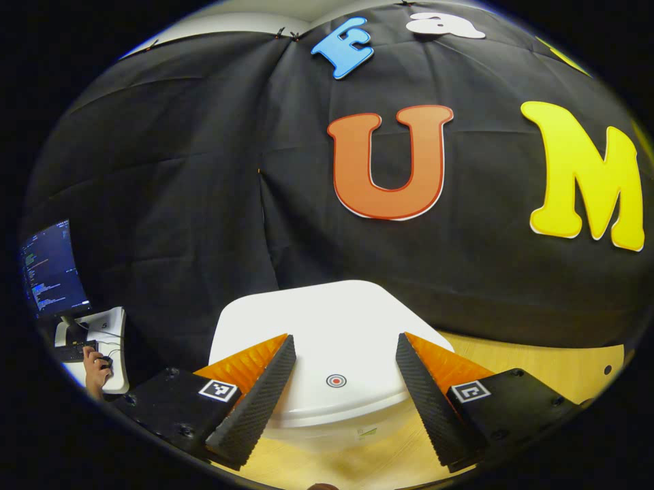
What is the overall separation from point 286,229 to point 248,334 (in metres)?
0.554

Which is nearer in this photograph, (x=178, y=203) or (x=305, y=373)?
(x=305, y=373)

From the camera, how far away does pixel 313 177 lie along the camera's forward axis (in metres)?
0.566

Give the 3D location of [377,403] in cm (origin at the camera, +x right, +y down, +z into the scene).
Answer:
(2.9, 12.1, 10.6)

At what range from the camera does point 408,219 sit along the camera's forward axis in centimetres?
43.6

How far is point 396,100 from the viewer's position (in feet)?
1.209

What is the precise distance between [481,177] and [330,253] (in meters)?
0.447

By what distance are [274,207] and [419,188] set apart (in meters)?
0.452

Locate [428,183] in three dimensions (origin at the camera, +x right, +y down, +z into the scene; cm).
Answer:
(19.8, -14.2, 38.5)

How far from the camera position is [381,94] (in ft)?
1.266

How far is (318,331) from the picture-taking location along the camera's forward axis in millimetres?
183

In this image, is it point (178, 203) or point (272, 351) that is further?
point (178, 203)

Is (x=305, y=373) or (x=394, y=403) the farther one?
(x=305, y=373)

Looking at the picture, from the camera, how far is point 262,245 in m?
0.718

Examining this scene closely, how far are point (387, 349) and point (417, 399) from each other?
0.073m

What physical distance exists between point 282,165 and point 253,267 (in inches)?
15.41

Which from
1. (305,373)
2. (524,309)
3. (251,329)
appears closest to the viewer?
(305,373)

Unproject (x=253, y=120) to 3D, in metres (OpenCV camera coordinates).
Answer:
(-0.267, -0.478, 0.602)

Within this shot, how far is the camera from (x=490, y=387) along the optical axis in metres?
0.051

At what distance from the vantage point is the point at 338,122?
0.480 meters

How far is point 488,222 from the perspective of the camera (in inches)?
12.71

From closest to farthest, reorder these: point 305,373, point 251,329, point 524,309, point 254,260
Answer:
point 305,373 → point 251,329 → point 524,309 → point 254,260

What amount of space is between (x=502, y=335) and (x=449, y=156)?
472 millimetres
